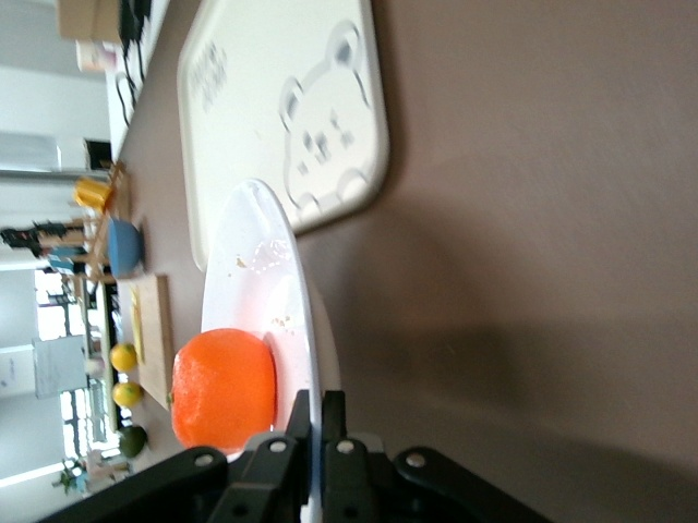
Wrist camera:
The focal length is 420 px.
(1) the depth at the plate at pixel x=266, y=282? (in mm) Answer in JSON.
Solution: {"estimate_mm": 269}
(2) Compare the orange at pixel x=224, y=389 with pixel x=106, y=19: which one is closer to the camera? Answer in JSON.
Solution: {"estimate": "orange at pixel x=224, y=389"}
(3) Straight-line distance, the plate at pixel x=266, y=282 to the orange at pixel x=224, y=389? (in mm) Answer in JSON.
Solution: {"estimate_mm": 70}
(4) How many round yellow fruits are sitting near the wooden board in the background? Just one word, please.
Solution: Two
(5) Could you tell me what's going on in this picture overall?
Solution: The picture is turned sideways and shows a brown tabletop with an orange fruit on a white plate, right by a black gripper. Next to the plate is a pale tray with a bear drawing on it. Further back are a wooden board, more fruit, a blue container and a bright room with windows.
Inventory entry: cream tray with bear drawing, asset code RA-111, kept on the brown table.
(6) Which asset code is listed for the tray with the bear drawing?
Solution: The tray's asset code is RA-111.
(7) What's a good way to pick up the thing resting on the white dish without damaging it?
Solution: Grip it gently around its sides.
